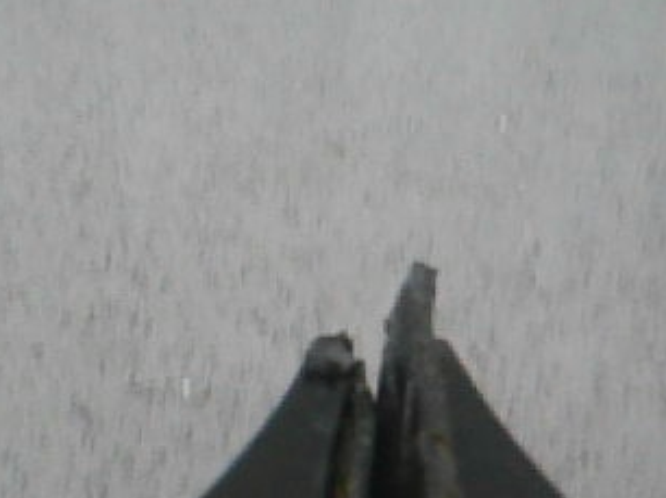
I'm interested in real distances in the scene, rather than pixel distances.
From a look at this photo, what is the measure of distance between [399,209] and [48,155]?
0.12m

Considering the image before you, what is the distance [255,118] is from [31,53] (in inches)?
4.44

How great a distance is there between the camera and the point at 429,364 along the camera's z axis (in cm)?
11.0

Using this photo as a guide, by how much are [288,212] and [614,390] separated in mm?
120

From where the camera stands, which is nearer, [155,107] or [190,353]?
[190,353]

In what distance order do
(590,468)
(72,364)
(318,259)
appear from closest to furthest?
1. (590,468)
2. (72,364)
3. (318,259)

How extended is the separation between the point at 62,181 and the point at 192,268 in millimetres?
69

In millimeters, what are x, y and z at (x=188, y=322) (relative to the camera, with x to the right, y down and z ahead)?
(-37, 19, 279)

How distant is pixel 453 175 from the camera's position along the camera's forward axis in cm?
36.4

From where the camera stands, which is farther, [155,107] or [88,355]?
[155,107]

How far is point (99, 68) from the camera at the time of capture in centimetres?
43.7

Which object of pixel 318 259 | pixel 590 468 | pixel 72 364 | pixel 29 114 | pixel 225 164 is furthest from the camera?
pixel 29 114

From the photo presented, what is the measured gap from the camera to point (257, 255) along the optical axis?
31.0 centimetres

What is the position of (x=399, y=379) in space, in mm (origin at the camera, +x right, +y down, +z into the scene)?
(7, 14, 113)

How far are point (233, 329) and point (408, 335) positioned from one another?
0.16 m

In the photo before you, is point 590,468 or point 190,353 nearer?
point 590,468

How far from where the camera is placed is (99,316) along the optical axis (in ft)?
0.92

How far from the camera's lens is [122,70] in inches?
17.17

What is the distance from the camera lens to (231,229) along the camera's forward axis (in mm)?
324

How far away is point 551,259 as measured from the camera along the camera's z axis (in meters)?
0.32

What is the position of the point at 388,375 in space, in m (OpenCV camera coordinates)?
(0.006, 0.014, 0.123)

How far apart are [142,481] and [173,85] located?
22.8 centimetres

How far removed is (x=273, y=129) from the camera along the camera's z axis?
0.39 metres
